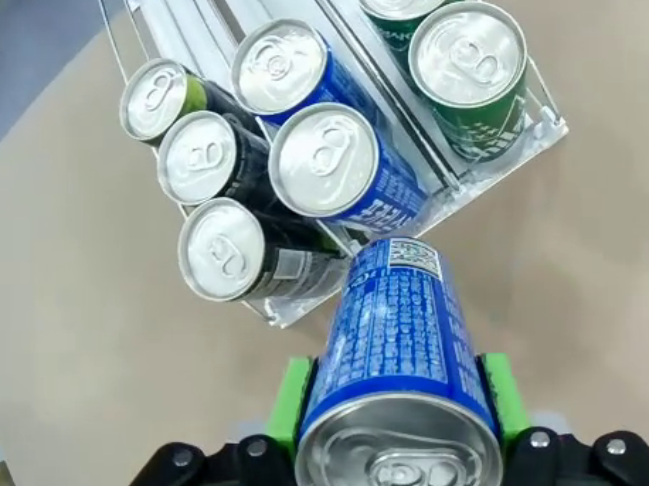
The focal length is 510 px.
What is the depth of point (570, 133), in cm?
33.9
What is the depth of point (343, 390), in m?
0.117
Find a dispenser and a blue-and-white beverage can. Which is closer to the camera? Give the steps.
Dispenser: pixel (547, 132), depth ≈ 33.5 cm
Blue-and-white beverage can: pixel (396, 336), depth ≈ 13.8 cm
Comparison: 13.8 < 33.5
Closer: blue-and-white beverage can
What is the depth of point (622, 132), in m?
0.331
